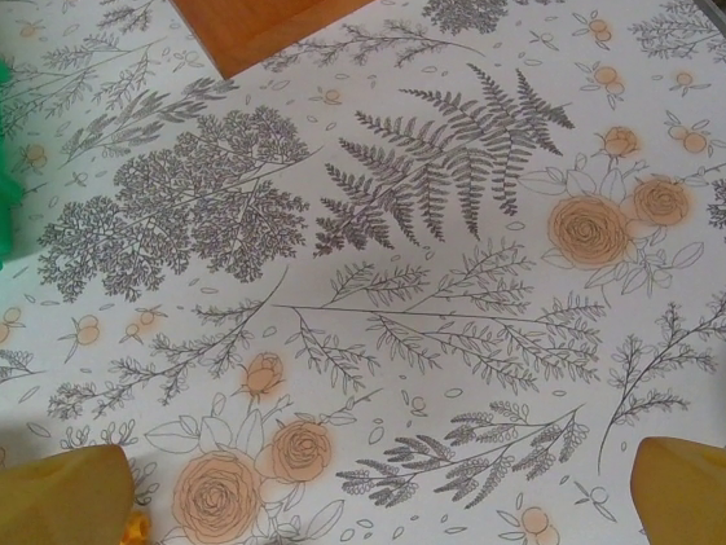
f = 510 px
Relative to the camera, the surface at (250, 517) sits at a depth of 22 centimeters.
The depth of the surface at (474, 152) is 27 centimeters.
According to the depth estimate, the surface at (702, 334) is 23 centimeters from the camera.
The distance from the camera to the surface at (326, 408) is 23 centimeters.
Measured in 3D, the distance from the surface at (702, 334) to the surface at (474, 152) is 14 centimeters.
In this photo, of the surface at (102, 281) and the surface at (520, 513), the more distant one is the surface at (102, 281).
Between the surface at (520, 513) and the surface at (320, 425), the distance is 9 centimeters.
